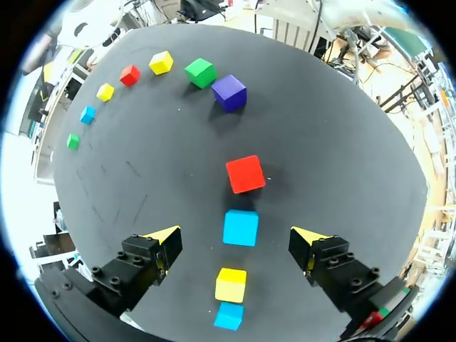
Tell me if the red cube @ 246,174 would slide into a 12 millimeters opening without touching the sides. no
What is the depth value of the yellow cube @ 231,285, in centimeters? Approximately 12.3 centimeters.
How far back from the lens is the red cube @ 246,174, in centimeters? That's 13.5 centimeters.
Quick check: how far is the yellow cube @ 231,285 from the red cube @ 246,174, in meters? Close to 0.115 meters.
